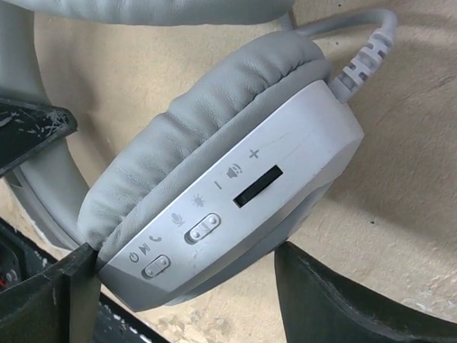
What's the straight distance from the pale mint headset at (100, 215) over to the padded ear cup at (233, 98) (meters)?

0.054

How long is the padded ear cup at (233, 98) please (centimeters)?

9.2

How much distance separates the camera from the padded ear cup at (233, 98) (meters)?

0.109

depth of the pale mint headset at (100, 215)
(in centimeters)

12.4

